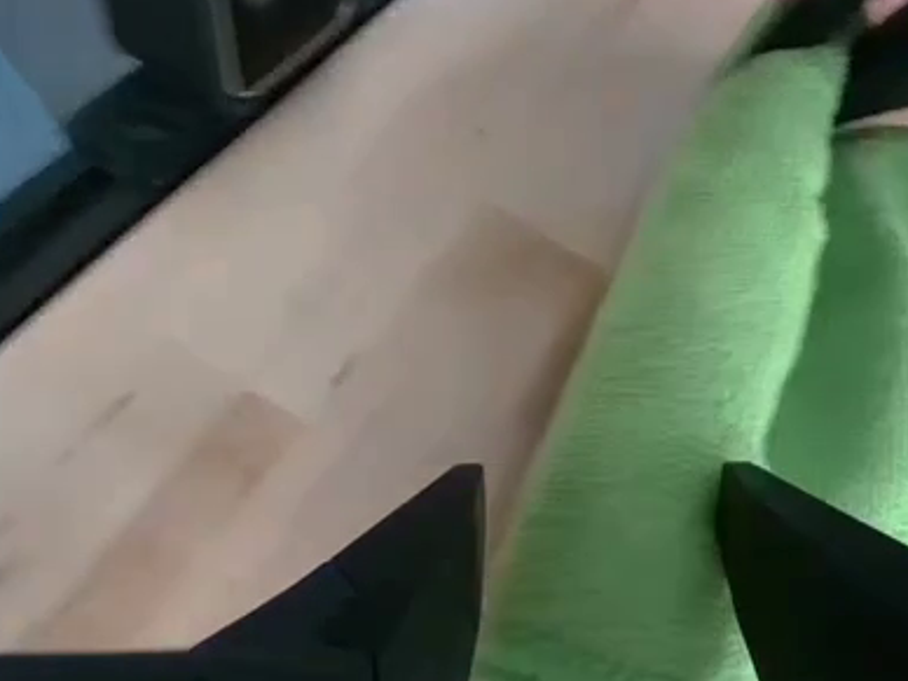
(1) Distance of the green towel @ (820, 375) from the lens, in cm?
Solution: 15.9cm
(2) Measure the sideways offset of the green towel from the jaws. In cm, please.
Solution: Right 4.7cm
